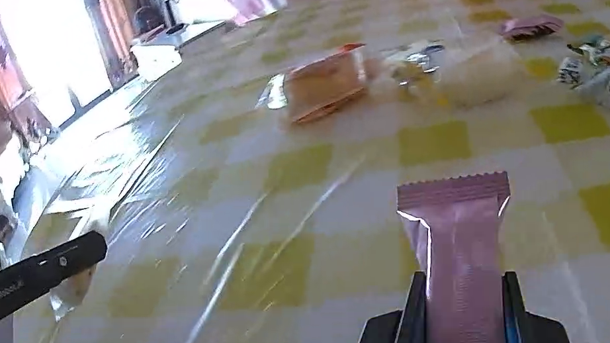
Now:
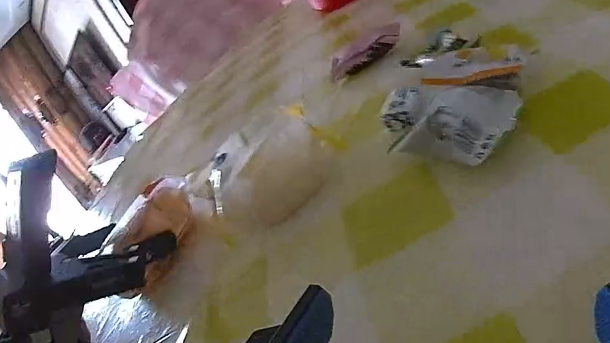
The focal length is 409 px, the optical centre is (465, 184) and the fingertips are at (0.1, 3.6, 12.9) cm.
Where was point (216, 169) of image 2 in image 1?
[420, 55]
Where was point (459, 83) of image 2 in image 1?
out of view
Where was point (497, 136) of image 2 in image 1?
out of view
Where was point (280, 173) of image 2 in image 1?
[499, 73]
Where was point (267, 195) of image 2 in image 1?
[485, 83]
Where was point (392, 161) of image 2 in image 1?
[565, 96]
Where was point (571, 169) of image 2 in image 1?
out of view
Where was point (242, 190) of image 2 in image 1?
[465, 74]
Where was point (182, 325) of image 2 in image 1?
[359, 150]
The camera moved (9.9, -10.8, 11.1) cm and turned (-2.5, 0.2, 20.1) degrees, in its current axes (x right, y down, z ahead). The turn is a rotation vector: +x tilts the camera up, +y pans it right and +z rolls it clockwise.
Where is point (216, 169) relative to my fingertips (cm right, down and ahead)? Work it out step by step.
Same point in image 1: (420, 55)
Lens distortion: too large to triangulate
Depth ≈ 24.3 cm
Right of the camera ≈ -17.2 cm
Down from the camera ≈ -1.1 cm
From the fingertips = (right, down, depth) - fingertips = (-17.2, -1.1, 24.3) - (0.1, 3.6, 12.9) = (-17.3, -4.7, 11.4) cm
Would closing now pinch that exact spot? no
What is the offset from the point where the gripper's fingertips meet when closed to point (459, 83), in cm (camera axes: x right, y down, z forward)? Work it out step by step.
Same point in image 1: out of view, so can't triangulate
Depth ≈ 22.0 cm
Right of the camera ≈ -0.3 cm
Down from the camera ≈ -5.6 cm
From the fingertips = (right, down, depth) - fingertips = (-0.3, -5.6, 22.0) - (0.1, 3.6, 12.9) = (-0.4, -9.2, 9.1) cm
Would closing now pinch that exact spot? no
